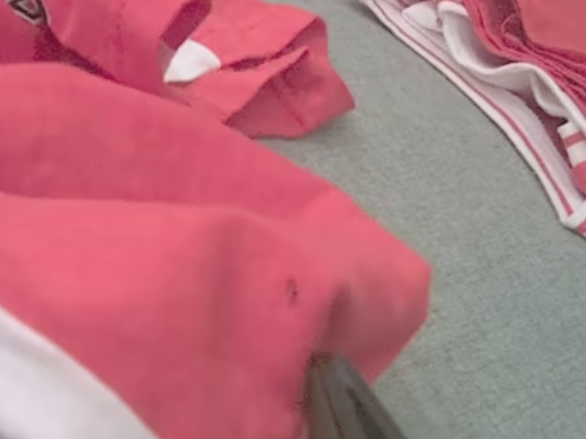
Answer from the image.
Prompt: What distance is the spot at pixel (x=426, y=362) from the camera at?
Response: 198 millimeters.

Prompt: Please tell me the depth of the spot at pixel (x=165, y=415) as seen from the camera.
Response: 83 millimeters.

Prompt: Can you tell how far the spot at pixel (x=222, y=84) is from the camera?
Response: 220 millimeters.

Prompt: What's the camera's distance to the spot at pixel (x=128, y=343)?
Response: 83 millimeters.

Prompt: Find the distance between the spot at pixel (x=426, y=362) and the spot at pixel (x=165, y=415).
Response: 125 millimeters.

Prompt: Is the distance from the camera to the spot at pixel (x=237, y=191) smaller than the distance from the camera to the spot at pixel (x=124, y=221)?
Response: No.

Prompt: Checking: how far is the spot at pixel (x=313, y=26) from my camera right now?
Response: 276 millimeters.

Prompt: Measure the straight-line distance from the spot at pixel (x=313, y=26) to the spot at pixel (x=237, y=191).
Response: 146 millimeters.

